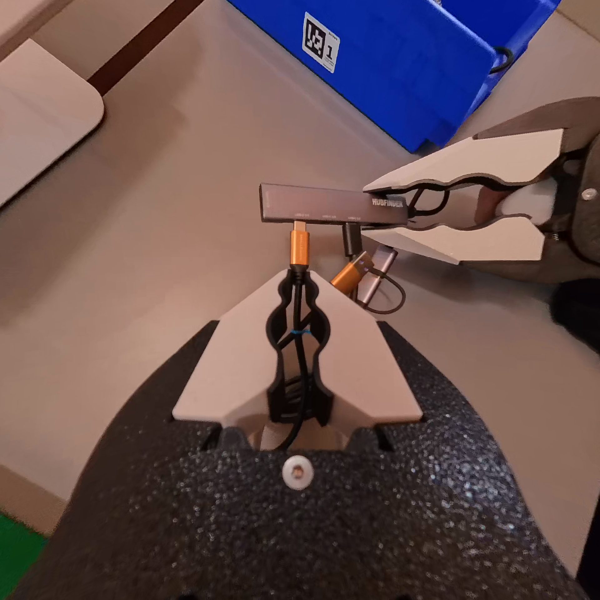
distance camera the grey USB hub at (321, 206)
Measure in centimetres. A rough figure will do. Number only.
16
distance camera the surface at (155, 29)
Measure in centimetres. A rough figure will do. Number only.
25
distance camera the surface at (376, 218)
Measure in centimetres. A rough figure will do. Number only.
17
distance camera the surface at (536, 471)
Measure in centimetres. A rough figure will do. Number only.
23
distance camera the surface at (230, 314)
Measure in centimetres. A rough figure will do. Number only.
10
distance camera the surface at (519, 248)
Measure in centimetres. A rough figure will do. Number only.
15
